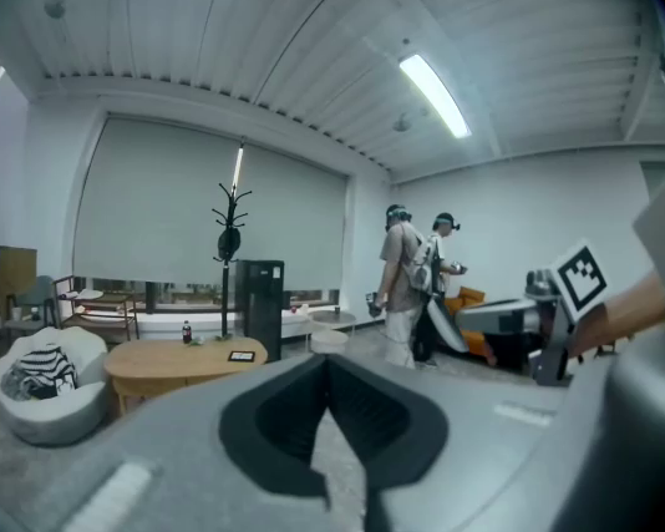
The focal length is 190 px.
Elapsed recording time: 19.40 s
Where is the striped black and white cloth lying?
It is lying on the white rounded armchair at the left.

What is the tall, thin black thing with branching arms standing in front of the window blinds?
A coat rack

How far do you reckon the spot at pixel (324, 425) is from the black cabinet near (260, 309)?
105 centimetres.

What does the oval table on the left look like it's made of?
Wood

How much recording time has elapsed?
19.40 s

